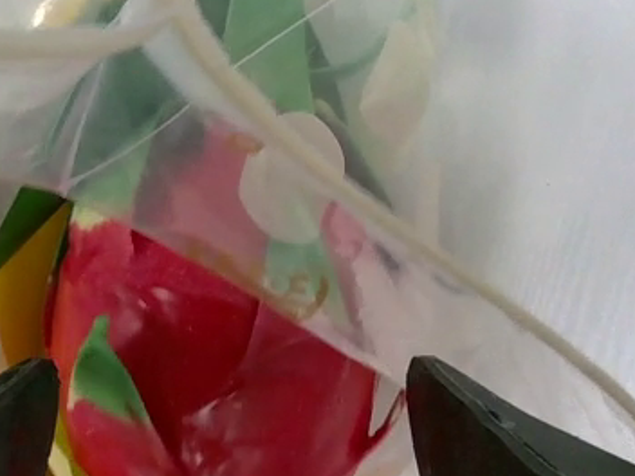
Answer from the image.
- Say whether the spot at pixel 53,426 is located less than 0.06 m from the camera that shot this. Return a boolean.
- false
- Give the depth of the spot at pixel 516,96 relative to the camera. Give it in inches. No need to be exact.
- 9 in
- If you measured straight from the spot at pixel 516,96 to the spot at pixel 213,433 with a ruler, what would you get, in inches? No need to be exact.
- 5 in
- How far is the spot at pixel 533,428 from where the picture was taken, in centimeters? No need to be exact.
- 11 cm
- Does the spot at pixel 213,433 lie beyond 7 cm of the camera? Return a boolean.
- true
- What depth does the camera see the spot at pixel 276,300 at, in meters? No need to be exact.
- 0.16 m
